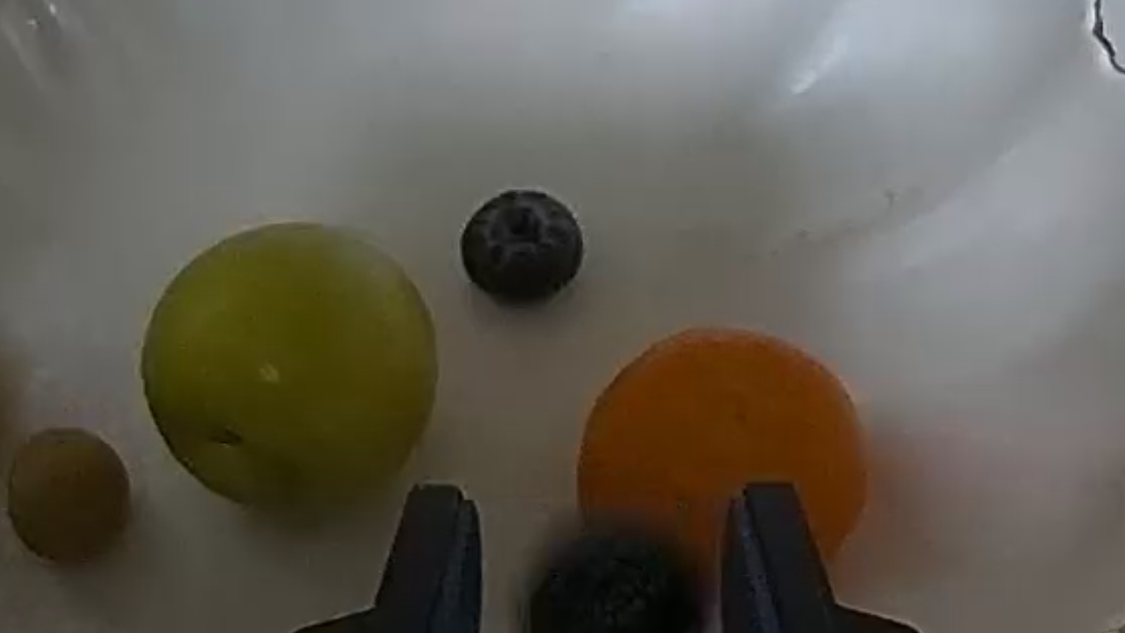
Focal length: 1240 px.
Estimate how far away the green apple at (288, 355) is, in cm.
19.9
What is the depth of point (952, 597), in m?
0.17
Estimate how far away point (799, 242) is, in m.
0.24
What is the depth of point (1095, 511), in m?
0.16
